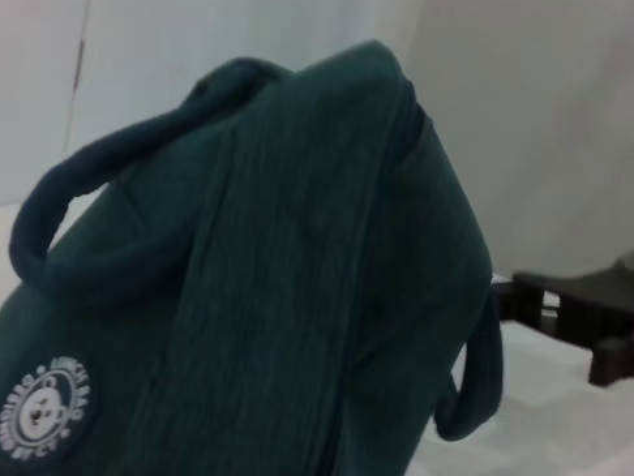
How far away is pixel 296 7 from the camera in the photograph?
0.97 m

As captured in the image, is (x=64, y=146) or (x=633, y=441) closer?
(x=633, y=441)

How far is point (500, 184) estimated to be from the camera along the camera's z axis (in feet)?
4.50

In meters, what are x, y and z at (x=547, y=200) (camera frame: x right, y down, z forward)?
(0.387, -0.064, 1.364)

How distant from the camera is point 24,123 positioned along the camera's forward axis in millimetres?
632

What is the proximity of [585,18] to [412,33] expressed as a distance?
27.3cm

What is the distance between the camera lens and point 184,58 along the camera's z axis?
80.2 cm

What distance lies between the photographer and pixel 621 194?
134.7 centimetres

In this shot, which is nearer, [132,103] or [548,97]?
[132,103]

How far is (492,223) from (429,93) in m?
0.25

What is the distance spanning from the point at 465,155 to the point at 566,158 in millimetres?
164

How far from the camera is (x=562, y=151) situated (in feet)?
4.43

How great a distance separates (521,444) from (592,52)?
39.11 inches

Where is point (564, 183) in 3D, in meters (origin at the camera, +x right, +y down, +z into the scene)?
(0.412, -0.091, 1.357)

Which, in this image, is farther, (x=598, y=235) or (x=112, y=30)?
(x=598, y=235)

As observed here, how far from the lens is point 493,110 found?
4.450 feet

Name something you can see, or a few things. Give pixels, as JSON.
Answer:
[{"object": "bag", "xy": [266, 324]}]

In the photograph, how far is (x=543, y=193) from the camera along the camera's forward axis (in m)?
1.36
